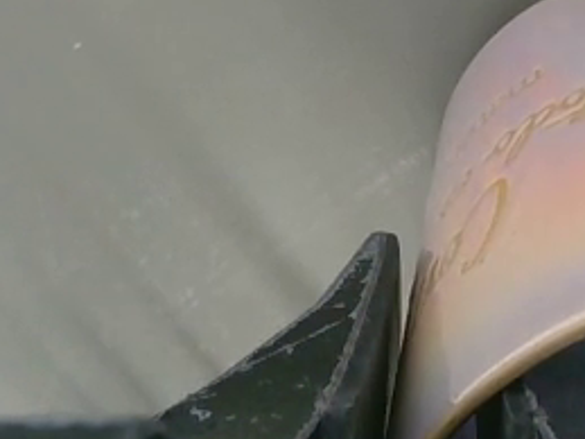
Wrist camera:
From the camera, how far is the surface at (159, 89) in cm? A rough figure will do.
around 21 cm
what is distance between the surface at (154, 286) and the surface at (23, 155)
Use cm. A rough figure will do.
around 4 cm
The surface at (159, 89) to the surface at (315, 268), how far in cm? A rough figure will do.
around 6 cm
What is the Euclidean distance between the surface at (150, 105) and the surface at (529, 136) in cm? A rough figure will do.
around 12 cm
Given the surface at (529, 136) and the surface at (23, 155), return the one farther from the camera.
the surface at (23, 155)
